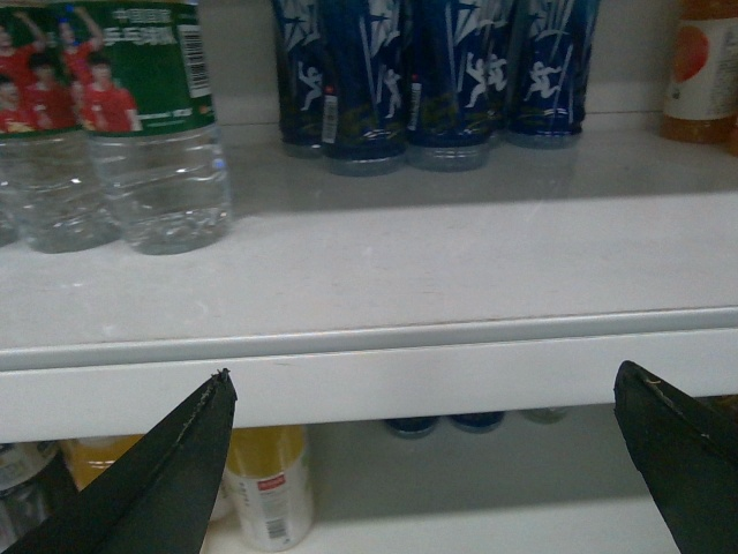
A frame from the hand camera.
the point at (311, 525) depth estimate	0.426 m.
the point at (682, 328) depth estimate	0.201 m.
the point at (263, 483) depth estimate	0.350 m.
the point at (115, 39) depth estimate	0.195 m.
the point at (81, 61) depth estimate	0.199 m.
the point at (579, 97) depth estimate	0.406 m.
the point at (480, 377) range from camera	0.197 m.
the point at (579, 97) to the point at (682, 328) dist	0.281 m.
